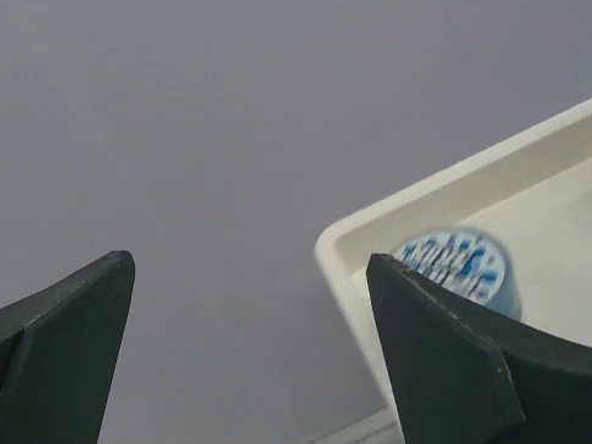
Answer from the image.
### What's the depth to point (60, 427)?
9.4 centimeters

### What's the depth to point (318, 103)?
37.6 centimeters

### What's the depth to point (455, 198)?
36.3 centimeters

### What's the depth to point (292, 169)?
39.8 centimeters

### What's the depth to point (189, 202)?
38.7 centimeters

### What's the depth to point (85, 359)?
10.8 centimeters

